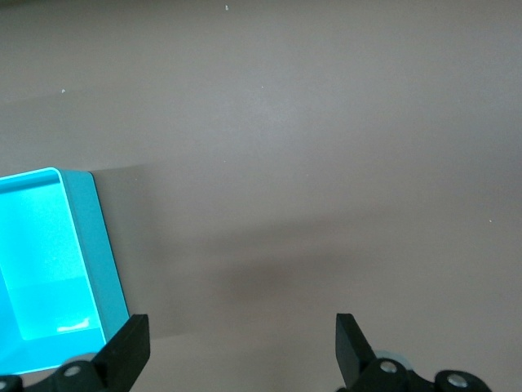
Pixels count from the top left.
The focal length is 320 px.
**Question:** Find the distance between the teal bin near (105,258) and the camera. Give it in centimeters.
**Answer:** ~56.2 centimeters

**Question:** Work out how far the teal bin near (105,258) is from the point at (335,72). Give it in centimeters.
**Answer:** ~52.0 centimeters

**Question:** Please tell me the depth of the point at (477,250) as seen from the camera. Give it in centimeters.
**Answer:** ~57.7 centimeters

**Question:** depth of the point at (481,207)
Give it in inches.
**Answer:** ~22.3 inches

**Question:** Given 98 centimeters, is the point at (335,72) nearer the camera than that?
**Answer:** yes

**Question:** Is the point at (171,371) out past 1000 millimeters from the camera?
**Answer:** no

